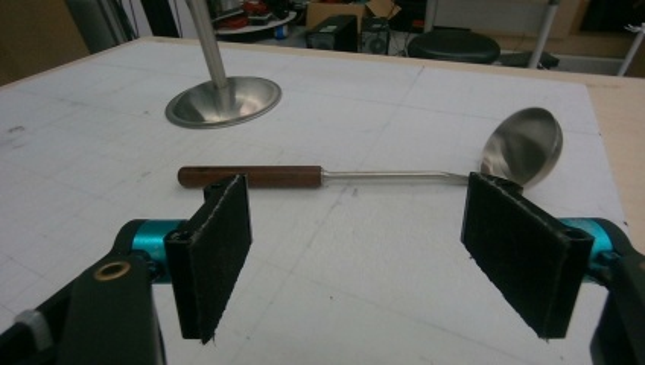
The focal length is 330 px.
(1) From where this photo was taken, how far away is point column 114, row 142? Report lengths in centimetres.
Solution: 36.3 centimetres
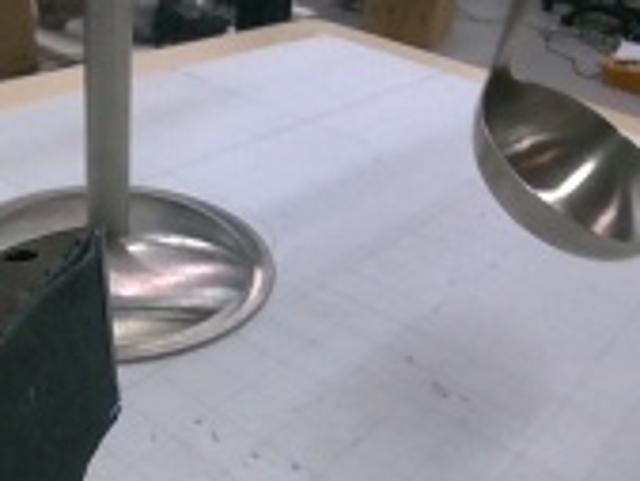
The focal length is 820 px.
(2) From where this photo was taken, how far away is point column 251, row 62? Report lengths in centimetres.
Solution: 65.7 centimetres
